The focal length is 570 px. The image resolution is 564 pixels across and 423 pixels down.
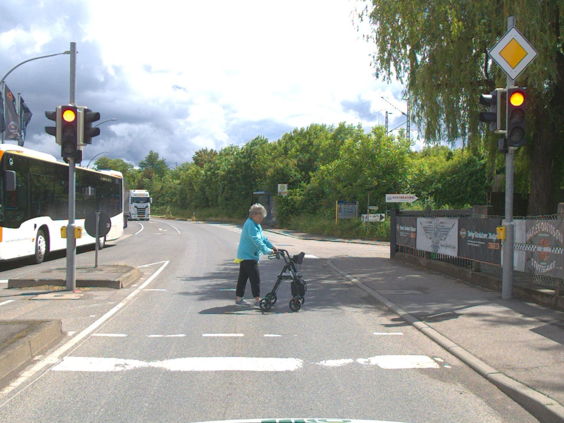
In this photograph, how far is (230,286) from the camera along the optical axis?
36.5ft

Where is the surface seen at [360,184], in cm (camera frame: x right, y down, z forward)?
(523, -170, 3813)

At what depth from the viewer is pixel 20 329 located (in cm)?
631

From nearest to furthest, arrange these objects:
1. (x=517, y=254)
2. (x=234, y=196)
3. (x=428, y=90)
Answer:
(x=517, y=254), (x=428, y=90), (x=234, y=196)

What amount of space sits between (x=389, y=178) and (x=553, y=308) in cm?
2806

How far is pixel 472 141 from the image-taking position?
69.8 ft

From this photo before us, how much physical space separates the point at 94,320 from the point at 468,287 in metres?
6.65

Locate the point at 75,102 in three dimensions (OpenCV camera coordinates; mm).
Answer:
(-3687, -1853, 10141)

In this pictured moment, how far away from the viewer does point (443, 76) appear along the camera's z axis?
1677cm

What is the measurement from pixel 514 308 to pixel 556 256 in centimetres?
99

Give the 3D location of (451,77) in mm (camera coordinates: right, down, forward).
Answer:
(5806, -4361, 19506)

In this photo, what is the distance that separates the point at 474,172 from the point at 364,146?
279 inches

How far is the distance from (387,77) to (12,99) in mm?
24344

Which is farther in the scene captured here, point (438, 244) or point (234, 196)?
point (234, 196)

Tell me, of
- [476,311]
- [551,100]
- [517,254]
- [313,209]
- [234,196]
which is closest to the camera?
[476,311]

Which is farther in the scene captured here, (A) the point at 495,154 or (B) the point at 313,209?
(B) the point at 313,209

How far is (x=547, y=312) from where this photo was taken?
25.6 feet

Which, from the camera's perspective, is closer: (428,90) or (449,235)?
(449,235)

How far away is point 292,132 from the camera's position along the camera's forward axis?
57.0m

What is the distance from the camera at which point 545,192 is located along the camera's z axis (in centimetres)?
2012

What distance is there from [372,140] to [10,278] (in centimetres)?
2601

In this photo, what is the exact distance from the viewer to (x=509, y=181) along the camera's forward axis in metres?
21.6

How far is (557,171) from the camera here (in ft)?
66.5
